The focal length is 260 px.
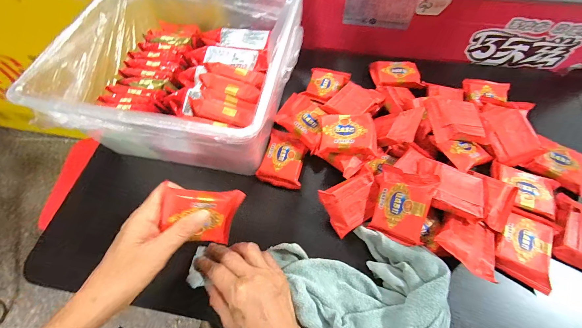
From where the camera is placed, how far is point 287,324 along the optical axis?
0.872 feet

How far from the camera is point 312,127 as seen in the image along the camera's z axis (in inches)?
15.14

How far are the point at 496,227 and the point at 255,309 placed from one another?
303mm

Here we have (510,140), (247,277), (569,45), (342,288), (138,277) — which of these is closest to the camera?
(138,277)

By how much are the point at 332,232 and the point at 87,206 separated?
362 millimetres

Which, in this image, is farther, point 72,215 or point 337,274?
point 72,215

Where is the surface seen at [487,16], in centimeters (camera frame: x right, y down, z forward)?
(34.1, -25.5, 44.3)

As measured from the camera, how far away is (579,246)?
305 millimetres

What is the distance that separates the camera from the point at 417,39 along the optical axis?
498mm

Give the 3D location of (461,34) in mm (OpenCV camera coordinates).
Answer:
(316, -241, 475)

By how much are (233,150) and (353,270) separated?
0.208 metres

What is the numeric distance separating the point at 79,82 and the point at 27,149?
4.633ft

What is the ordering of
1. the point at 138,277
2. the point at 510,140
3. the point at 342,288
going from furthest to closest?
the point at 510,140, the point at 342,288, the point at 138,277

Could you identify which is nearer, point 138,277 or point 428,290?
point 138,277

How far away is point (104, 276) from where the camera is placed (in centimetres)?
22.3

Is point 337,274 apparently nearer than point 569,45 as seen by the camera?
Yes

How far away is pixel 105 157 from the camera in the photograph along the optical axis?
408mm

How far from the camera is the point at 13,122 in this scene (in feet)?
4.544

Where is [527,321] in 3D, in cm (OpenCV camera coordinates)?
(63.6, 42.4, 68.7)

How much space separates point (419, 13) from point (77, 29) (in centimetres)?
54.7

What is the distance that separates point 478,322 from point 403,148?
85.9 centimetres

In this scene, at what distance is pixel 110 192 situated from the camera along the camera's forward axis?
406 mm

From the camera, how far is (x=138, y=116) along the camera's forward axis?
0.919ft
